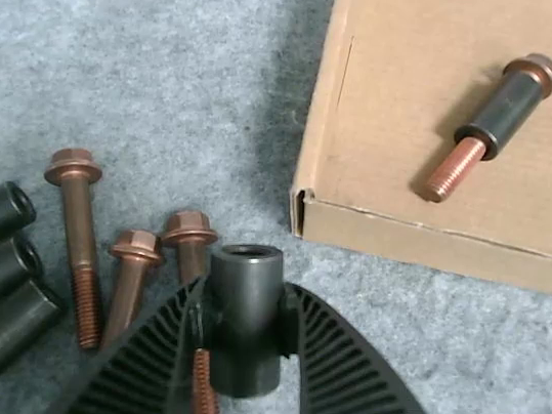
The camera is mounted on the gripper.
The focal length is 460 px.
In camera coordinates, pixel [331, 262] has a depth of 16.9 cm.
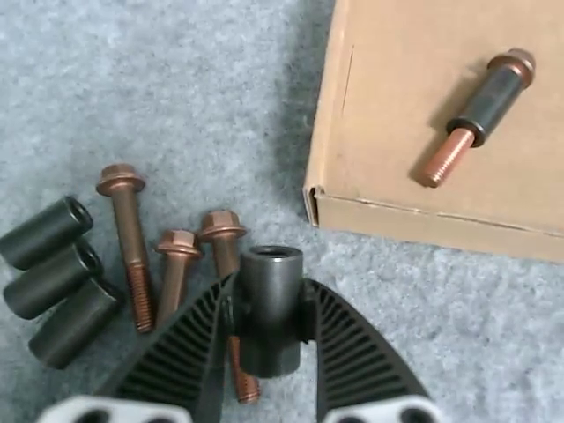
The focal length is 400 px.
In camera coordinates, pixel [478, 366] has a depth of 14.8 cm.
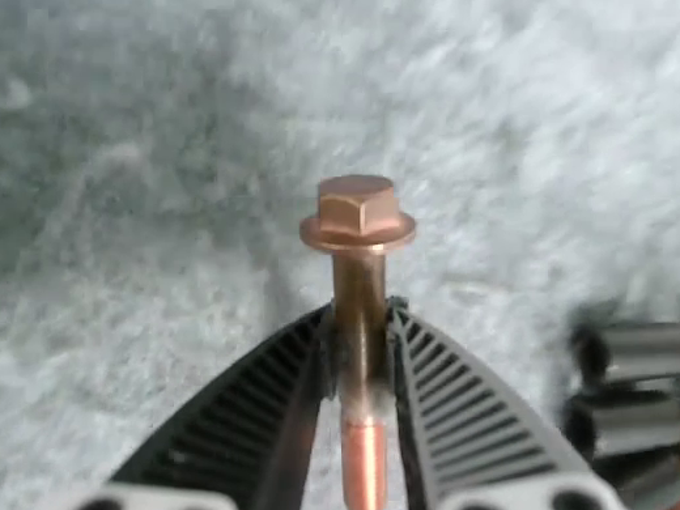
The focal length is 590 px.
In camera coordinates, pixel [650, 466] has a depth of 18.1 cm.
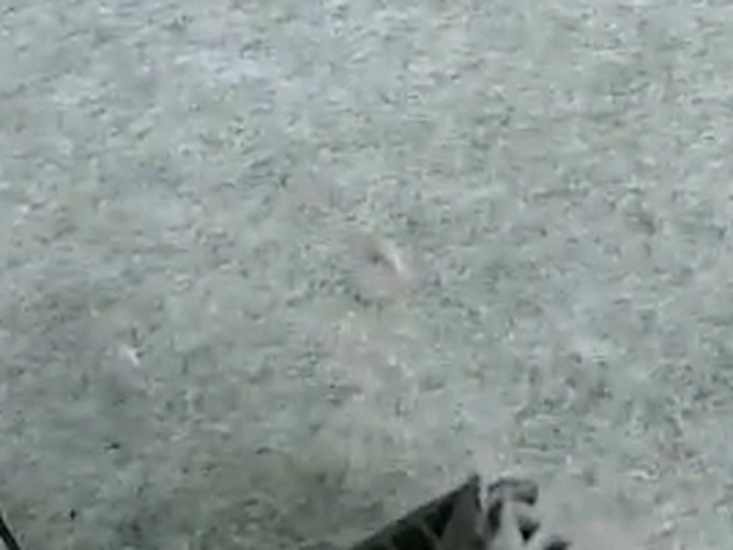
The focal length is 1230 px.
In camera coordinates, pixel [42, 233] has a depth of 26.9 cm.
